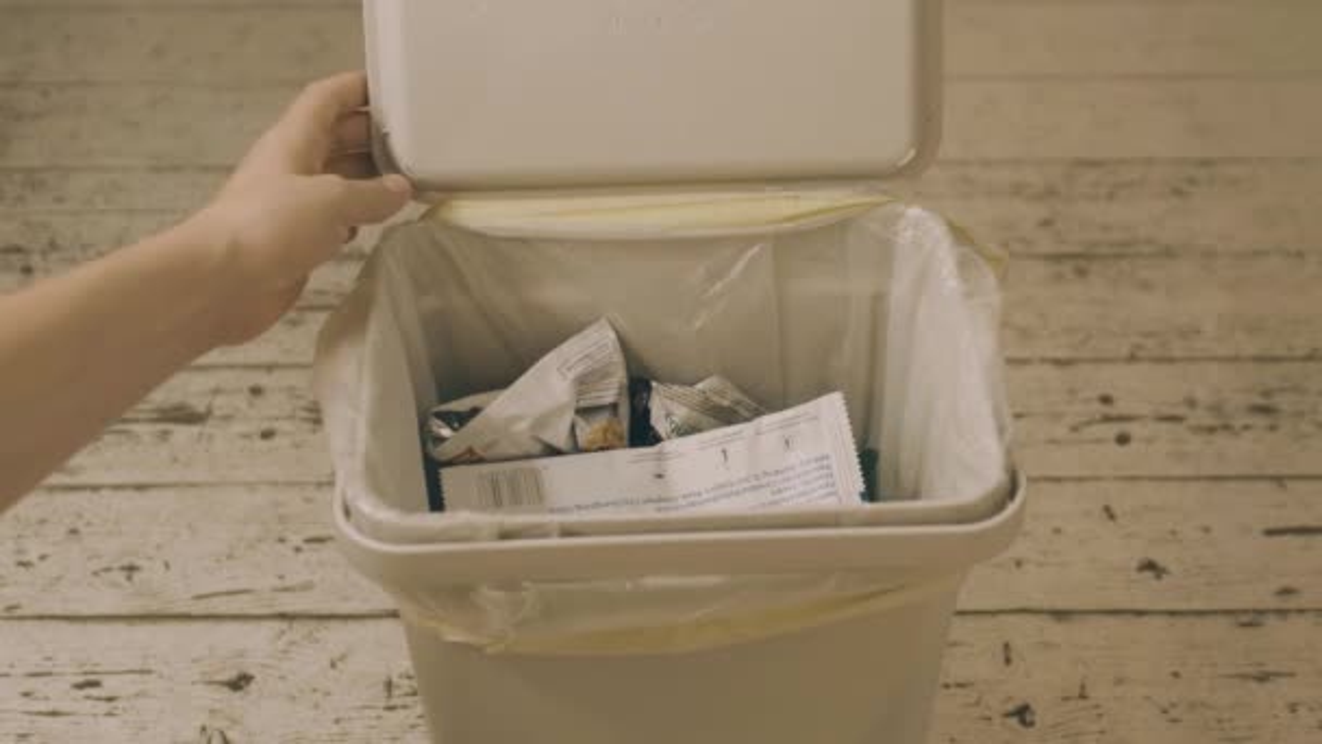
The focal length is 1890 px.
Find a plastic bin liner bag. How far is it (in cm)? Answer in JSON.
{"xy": [675, 327], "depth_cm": 94.0}
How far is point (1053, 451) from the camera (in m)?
1.159
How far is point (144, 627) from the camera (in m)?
1.063
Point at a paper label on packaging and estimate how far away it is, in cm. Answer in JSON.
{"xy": [681, 473], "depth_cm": 87.7}
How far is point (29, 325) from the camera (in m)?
0.716
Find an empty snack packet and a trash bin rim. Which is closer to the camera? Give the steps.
Empty snack packet: pixel (542, 407), depth ≈ 89.5 cm
Trash bin rim: pixel (686, 551), depth ≈ 72.2 cm
Depths: 72.2 < 89.5
Closer: trash bin rim
